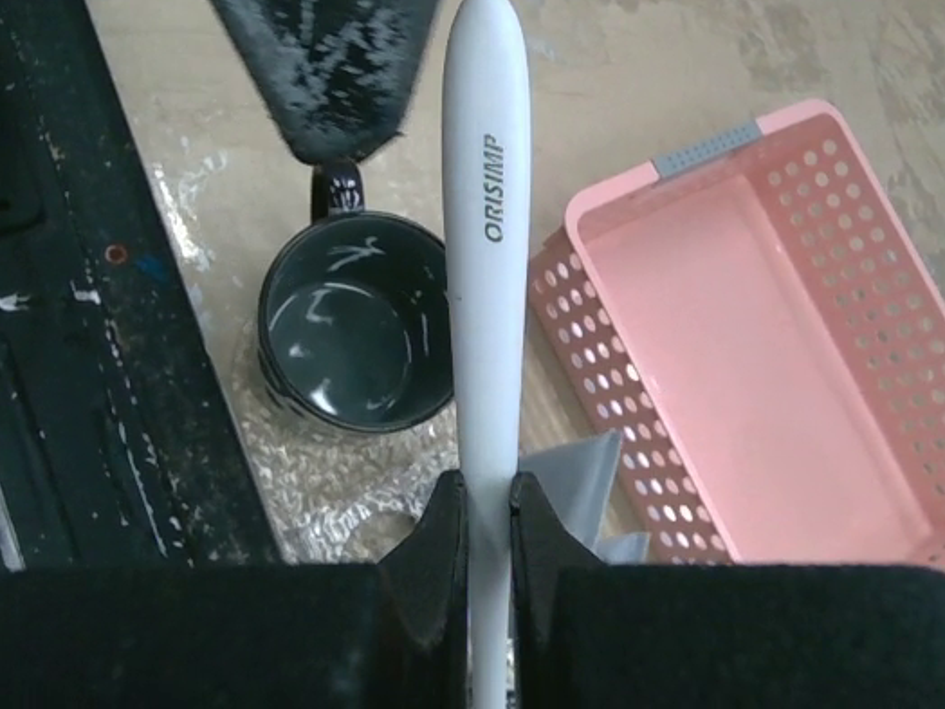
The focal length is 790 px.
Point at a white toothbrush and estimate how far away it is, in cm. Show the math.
Position in the image: (486, 258)
Edges: (451, 349), (523, 349)
Span in the image = 523 - 451 = 72 px
Actual span ≈ 1.3 cm
Depth = focal length × actual span / span in the image = 790 × 1.3 / 72 = 14.3 cm
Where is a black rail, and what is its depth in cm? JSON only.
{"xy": [69, 294], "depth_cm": 35.5}
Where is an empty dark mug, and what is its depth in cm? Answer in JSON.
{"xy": [357, 322], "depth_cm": 39.0}
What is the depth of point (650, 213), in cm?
48.9
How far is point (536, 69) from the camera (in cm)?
49.1
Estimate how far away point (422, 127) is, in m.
0.448
